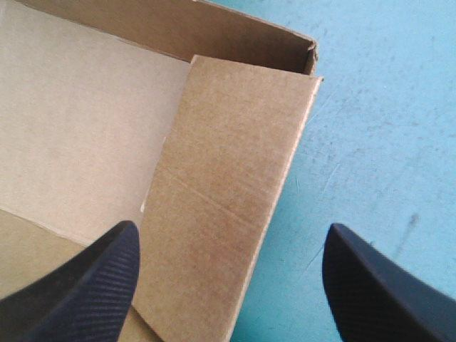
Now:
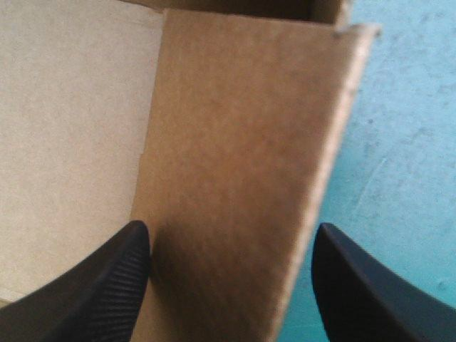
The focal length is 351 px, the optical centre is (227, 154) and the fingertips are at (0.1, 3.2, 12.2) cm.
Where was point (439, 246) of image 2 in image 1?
[369, 218]
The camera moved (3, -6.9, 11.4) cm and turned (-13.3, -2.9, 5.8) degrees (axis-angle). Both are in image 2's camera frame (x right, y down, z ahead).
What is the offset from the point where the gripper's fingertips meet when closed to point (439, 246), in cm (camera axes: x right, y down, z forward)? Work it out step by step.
Same point in image 1: (369, 218)
Lens distortion: small
Without the rotation = (369, 218) rotated by (13.3, 2.9, -5.8) degrees = (390, 121)
Shift in y = 121 − 246 = -125 px
Pixels from centre = 121 − 154 = -33 px
Depth = (focal length × move down − pixels from centre × move ahead) ÷ shift = (351 × (-6.9) − (-33) × 11.4) ÷ (-125) = (-2421.9 − (-376.2)) ÷ (-125) = -2045.7 ÷ (-125) = 16.4 cm
Right of the camera ≈ 9.8 cm
Down from the camera ≈ 4.2 cm
Offset = (right, down, depth) − fingertips = (9.8, 4.2, 16.4) − (0.1, 3.2, 12.2) = (9.7, 1.0, 4.2) cm
Would the fingertips close on that exact spot? no
